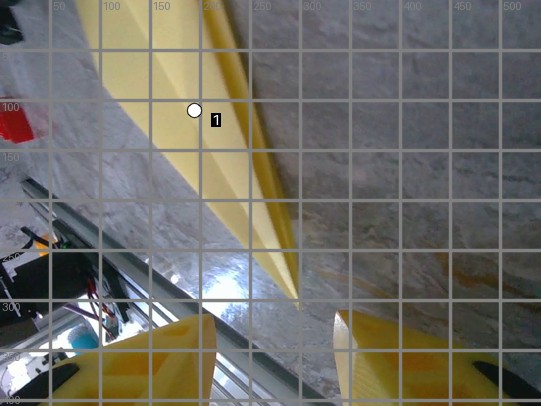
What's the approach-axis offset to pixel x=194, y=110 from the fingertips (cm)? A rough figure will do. 5 cm
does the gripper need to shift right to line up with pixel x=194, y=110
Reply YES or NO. NO
